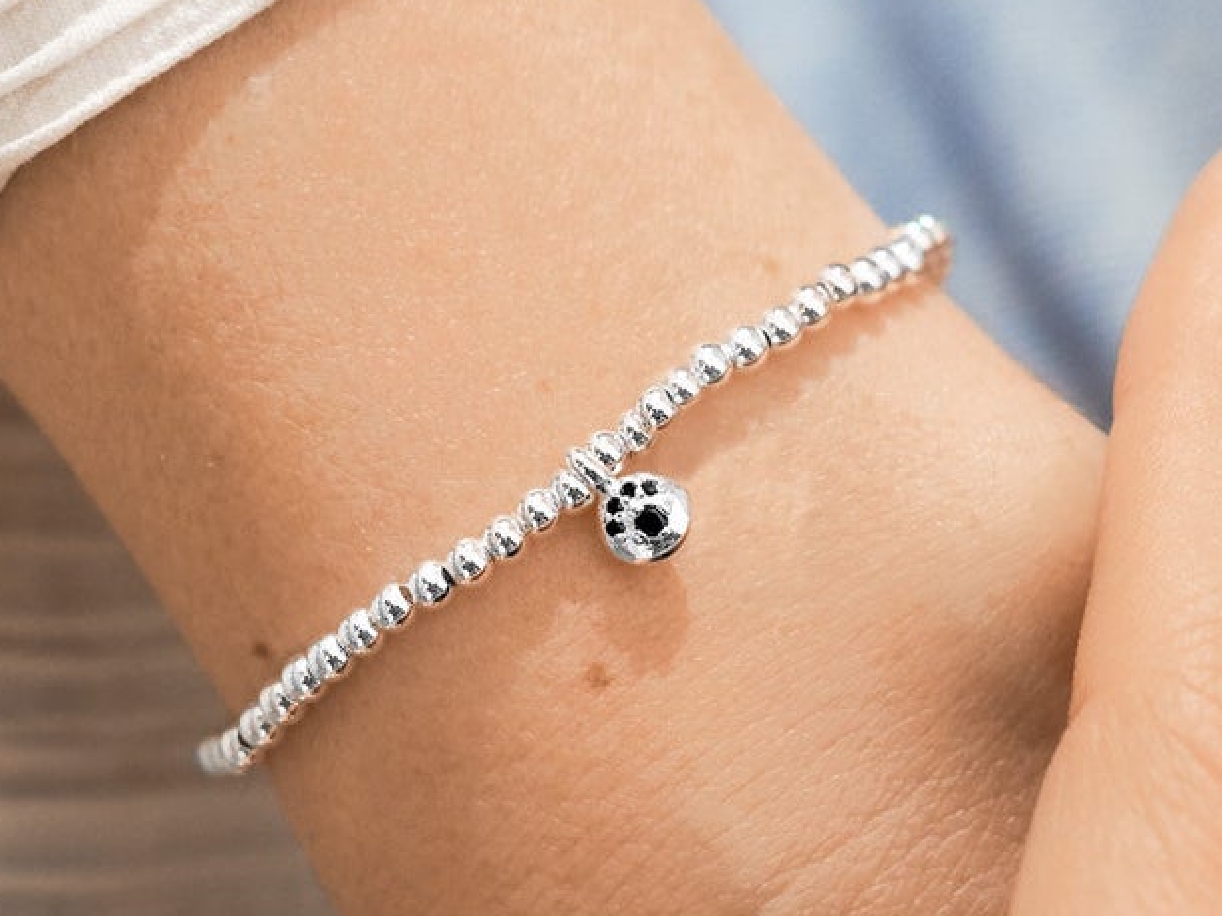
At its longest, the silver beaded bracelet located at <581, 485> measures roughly 6 centimeters.
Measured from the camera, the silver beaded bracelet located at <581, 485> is 21 centimeters away.
